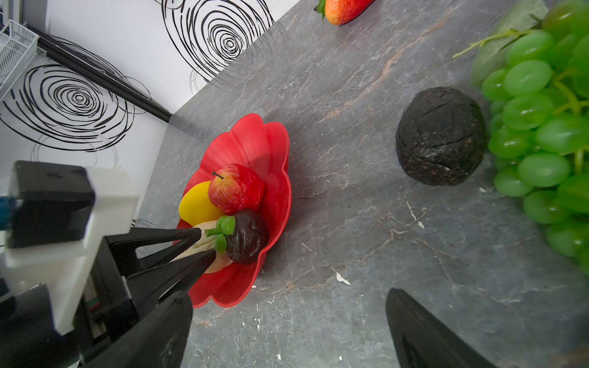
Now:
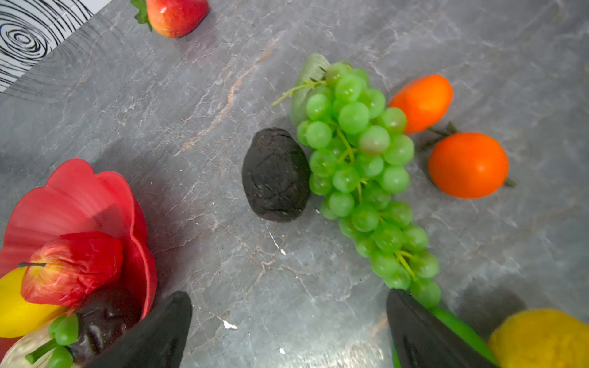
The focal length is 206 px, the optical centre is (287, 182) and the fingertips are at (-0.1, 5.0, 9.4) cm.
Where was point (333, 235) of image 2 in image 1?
[503, 221]
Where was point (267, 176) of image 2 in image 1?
[437, 124]
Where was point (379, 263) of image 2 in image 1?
out of view
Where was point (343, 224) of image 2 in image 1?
[534, 201]
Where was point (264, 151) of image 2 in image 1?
[435, 102]
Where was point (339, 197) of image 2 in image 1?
[542, 159]
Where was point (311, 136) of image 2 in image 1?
[513, 81]
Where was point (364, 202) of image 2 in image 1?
[585, 173]
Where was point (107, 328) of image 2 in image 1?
[249, 235]
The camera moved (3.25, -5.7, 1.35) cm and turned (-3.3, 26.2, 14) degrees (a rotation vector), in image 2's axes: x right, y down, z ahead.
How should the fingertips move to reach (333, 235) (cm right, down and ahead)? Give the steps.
Same point in image 1: (503, 221)
Lens distortion: small
Corrected for the turn = (503, 221) rotated by (3.3, -26.2, -14) degrees = (364, 171)
Shift in y = 171 - 235 = -64 px
Pixels from centre = 171 - 182 = -11 px
Depth = (focal length × move down - pixels from centre × move ahead) / shift = (206 × (-5.7) - (-11) × 1.35) / (-64) = (-1174.2 - (-14.85)) / (-64) = -1159.35 / (-64) = 18.1 cm
Right of the camera ≈ 4.0 cm
Down from the camera ≈ 4.3 cm
Offset = (right, down, depth) - fingertips = (4.0, 4.3, 18.1) - (-0.1, 5.0, 9.4) = (4.1, -0.7, 8.7) cm
If I closed now, would that point be between the fingertips? no
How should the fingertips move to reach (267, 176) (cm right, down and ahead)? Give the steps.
Same point in image 1: (437, 124)
Lens distortion: small
Corrected for the turn = (437, 124) rotated by (3.3, -26.2, -14) degrees = (309, 103)
Shift in y = 103 - 176 = -73 px
Pixels from centre = 103 - 182 = -79 px
Depth = (focal length × move down - pixels from centre × move ahead) / shift = (206 × (-5.7) - (-79) × 1.35) / (-73) = (-1174.2 - (-106.65)) / (-73) = -1067.55 / (-73) = 14.6 cm
Right of the camera = (x - centre x) × depth / focal length = (267 - 287) × 14.6 / 206 = -1.4 cm
Down from the camera = (y - centre y) × depth / focal length = (176 - 182) × 14.6 / 206 = -0.4 cm
Offset = (right, down, depth) - fingertips = (-1.4, -0.4, 14.6) - (-0.1, 5.0, 9.4) = (-1.3, -5.4, 5.2) cm
If I closed now, would that point be between the fingertips? no
